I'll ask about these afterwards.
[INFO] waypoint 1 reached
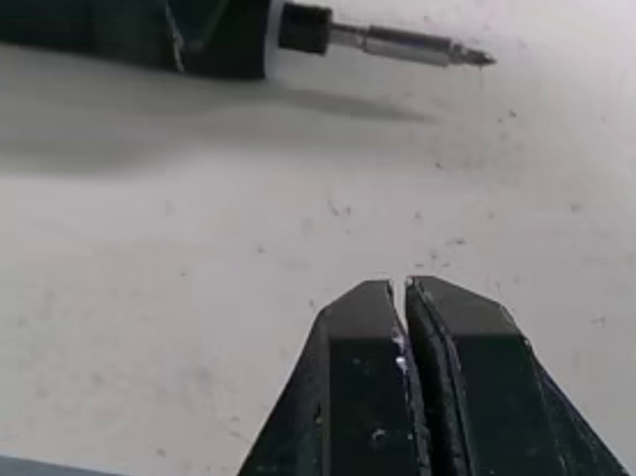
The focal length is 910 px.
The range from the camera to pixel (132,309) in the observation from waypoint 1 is 8.8 inches.
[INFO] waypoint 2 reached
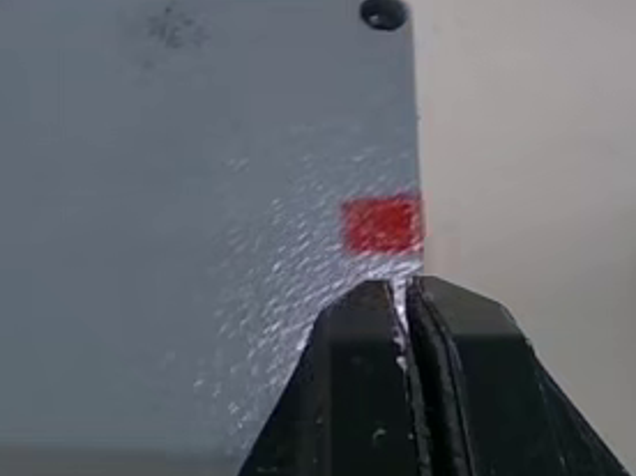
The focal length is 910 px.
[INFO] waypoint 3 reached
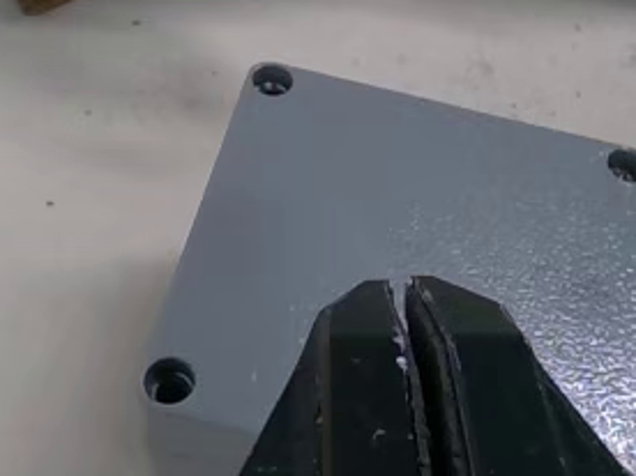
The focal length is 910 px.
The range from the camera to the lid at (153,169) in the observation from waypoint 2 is 4.7 inches.
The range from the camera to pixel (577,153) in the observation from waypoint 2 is 7.8 inches.
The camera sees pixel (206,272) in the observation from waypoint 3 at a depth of 5.6 inches.
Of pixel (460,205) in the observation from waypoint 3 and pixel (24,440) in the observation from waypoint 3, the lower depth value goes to pixel (460,205) in the observation from waypoint 3.
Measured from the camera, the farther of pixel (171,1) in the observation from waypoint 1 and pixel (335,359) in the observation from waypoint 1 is pixel (171,1) in the observation from waypoint 1.
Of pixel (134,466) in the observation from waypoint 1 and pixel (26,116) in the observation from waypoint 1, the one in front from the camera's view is pixel (134,466) in the observation from waypoint 1.
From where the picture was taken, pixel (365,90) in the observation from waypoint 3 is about 6.5 inches away.
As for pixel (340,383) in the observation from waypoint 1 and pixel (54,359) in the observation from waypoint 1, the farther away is pixel (54,359) in the observation from waypoint 1.
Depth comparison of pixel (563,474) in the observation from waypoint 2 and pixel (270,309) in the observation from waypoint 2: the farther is pixel (270,309) in the observation from waypoint 2.
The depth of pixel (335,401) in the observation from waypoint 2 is 2.8 inches.
